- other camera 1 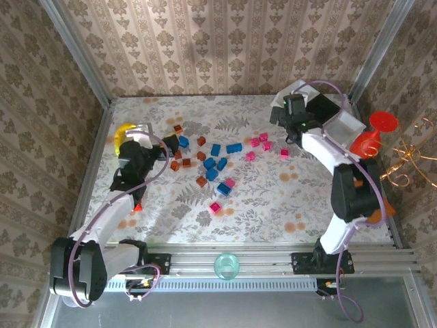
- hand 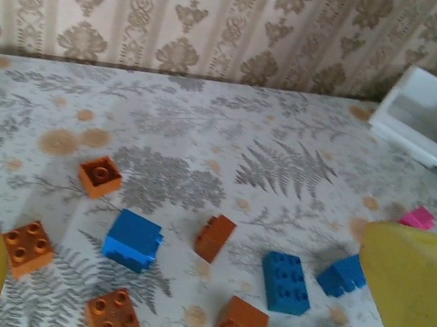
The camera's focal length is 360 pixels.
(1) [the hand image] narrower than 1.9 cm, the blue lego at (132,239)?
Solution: no
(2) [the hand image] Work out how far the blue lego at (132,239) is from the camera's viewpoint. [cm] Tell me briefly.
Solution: About 29.5 cm.
